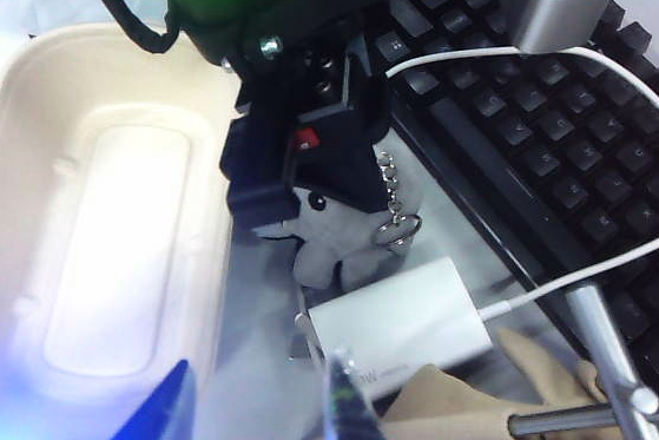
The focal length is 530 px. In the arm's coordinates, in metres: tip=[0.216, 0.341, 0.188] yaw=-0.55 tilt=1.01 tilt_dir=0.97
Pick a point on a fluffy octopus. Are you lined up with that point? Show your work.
Fluffy octopus: at (342, 234)
Where the gripper would land if it went straight down: (263, 399)
Error right in the image ≈ 0.031 m
Error up in the image ≈ 0.065 m
Image right, in the arm's axes = (cos(yaw), sin(yaw)) = (cos(-0.55), sin(-0.55)) = (0.853, -0.523)
Image up, in the arm's axes = (-sin(yaw), cos(yaw)) = (0.523, 0.853)
Move = error right × image right + error up × image up = 0.031 × (0.853, -0.523) + 0.065 × (0.523, 0.853) = (0.060, 0.039) m
Goal = tip + move = (0.216, 0.341) + (0.060, 0.039) = (0.276, 0.380) m
Length of the move = √(0.060² + 0.039²) = 0.072 m
Lined up (within 0.02 m)? 0.072 ≥ 0.02, so no
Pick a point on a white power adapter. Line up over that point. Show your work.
White power adapter: at (397, 328)
Where the gripper would land if it went straight down: (263, 399)
Error right in the image ≈ 0.054 m
Error up in the image ≈ 0.026 m
Image right, in the arm's axes = (cos(yaw), sin(yaw)) = (cos(-0.55), sin(-0.55)) = (0.853, -0.523)
Image up, in the arm's axes = (-sin(yaw), cos(yaw)) = (0.523, 0.853)
Move = error right × image right + error up × image up = 0.054 × (0.853, -0.523) + 0.026 × (0.523, 0.853) = (0.060, -0.006) m
Goal = tip + move = (0.216, 0.341) + (0.060, -0.006) = (0.276, 0.335) m
Length of the move = √(0.060² + (-0.006)²) = 0.060 m
Lined up already (within 0.02 m)? 0.060 ≥ 0.02, so no
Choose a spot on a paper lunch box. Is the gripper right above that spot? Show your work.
Paper lunch box: at (10, 263)
Where the gripper would land if it went straight down: (263, 399)
Error right in the image ≈ -0.118 m
Error up in the image ≈ 0.053 m
Image right, in the arm's axes = (cos(yaw), sin(yaw)) = (cos(-0.55), sin(-0.55)) = (0.853, -0.523)
Image up, in the arm's axes = (-sin(yaw), cos(yaw)) = (0.523, 0.853)
Move = error right × image right + error up × image up = -0.118 × (0.853, -0.523) + 0.053 × (0.523, 0.853) = (-0.073, 0.107) m
Goal = tip + move = (0.216, 0.341) + (-0.073, 0.107) = (0.143, 0.448) m
Length of the move = √((-0.073)² + 0.107²) = 0.130 m
Lined up (within 0.02 m)? 0.130 ≥ 0.02, so no
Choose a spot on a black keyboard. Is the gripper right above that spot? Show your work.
Black keyboard: at (539, 146)
Where the gripper would land if it went straight down: (263, 399)
Error right in the image ≈ 0.128 m
Error up in the image ≈ 0.114 m
Image right, in the arm's axes = (cos(yaw), sin(yaw)) = (cos(-0.55), sin(-0.55)) = (0.853, -0.523)
Image up, in the arm's axes = (-sin(yaw), cos(yaw)) = (0.523, 0.853)
Move = error right × image right + error up × image up = 0.128 × (0.853, -0.523) + 0.114 × (0.523, 0.853) = (0.169, 0.030) m
Goal = tip + move = (0.216, 0.341) + (0.169, 0.030) = (0.385, 0.371) m
Length of the move = √(0.169² + 0.030²) = 0.172 m
Lined up (within 0.02 m)? 0.172 ≥ 0.02, so no
